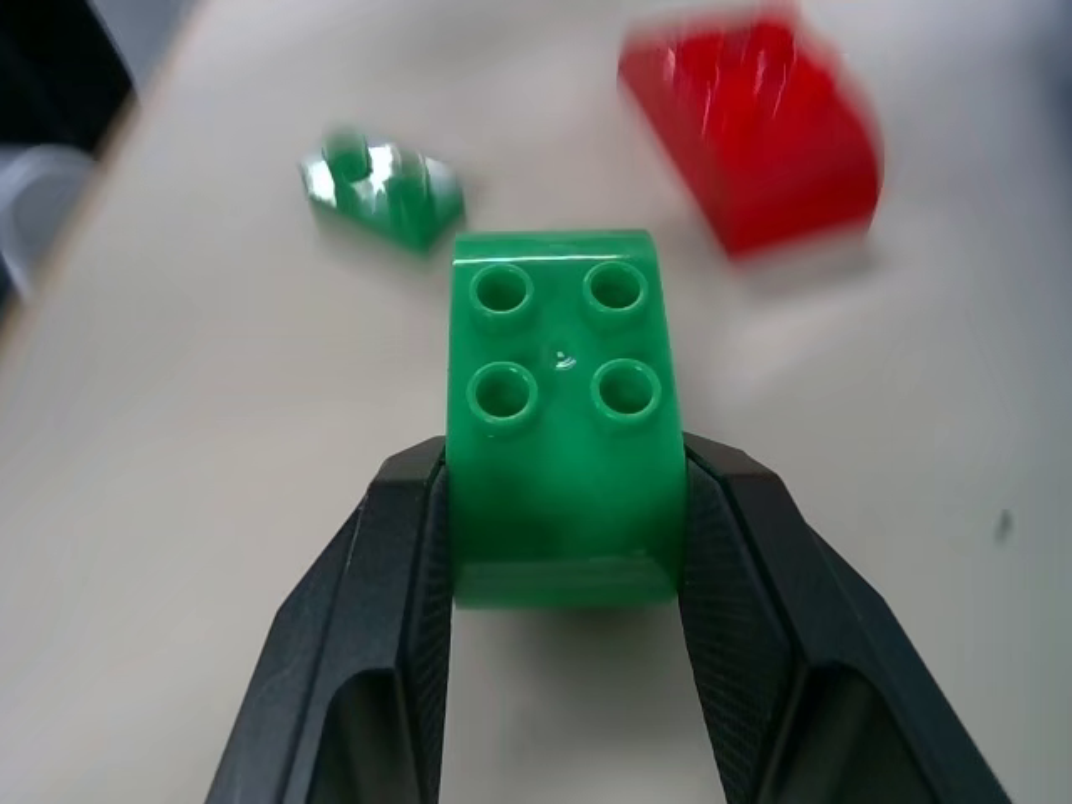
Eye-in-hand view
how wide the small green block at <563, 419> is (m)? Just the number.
0.030
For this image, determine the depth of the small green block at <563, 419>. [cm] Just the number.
8.6
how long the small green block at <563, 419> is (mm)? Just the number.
54
